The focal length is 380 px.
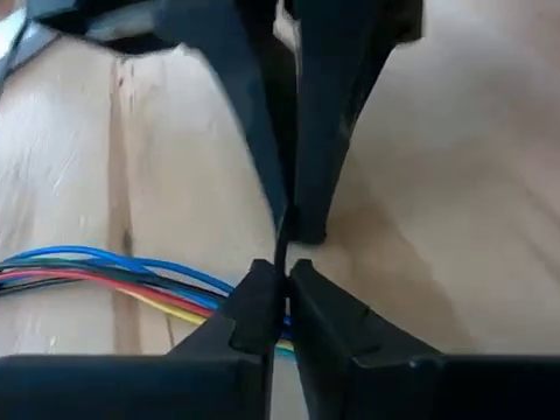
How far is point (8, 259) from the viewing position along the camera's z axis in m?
0.139

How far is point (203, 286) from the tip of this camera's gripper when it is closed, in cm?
2.9

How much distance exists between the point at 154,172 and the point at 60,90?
0.342 ft

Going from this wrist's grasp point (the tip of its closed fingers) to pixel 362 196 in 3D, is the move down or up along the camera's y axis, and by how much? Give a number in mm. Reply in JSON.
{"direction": "up", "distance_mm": 24}

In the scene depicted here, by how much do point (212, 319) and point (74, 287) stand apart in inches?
3.34

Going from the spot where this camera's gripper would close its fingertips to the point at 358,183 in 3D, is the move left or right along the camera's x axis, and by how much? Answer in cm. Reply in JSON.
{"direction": "right", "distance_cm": 2.6}

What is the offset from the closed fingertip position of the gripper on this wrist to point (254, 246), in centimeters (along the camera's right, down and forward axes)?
(-1.0, -0.8, 1.7)

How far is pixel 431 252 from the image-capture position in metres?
0.116

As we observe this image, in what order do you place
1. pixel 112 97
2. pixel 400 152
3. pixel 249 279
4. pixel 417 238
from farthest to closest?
pixel 112 97, pixel 400 152, pixel 417 238, pixel 249 279

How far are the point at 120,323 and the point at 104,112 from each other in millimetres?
117

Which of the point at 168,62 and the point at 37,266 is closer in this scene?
the point at 37,266

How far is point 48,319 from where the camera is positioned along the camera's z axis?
12.3 cm

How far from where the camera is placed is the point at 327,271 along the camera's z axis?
0.385 ft

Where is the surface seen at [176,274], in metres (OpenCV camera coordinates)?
(-0.035, 0.022, 0.125)

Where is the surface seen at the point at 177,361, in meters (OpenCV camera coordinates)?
(-0.009, 0.014, 0.034)

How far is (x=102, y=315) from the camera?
0.120m

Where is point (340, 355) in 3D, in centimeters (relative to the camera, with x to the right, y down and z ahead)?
(1.0, 2.4, 6.2)

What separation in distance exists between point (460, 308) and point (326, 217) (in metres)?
0.044

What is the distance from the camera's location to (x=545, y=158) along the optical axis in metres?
0.128

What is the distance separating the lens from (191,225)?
0.445 ft

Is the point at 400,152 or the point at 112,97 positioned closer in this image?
the point at 400,152

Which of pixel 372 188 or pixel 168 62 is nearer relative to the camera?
pixel 372 188

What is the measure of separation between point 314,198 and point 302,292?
36 mm

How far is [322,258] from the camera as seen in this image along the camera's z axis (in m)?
0.120

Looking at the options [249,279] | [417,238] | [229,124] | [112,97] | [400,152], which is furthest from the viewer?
[112,97]

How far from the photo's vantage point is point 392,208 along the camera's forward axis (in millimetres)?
126

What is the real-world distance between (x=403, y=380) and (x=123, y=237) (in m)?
0.120
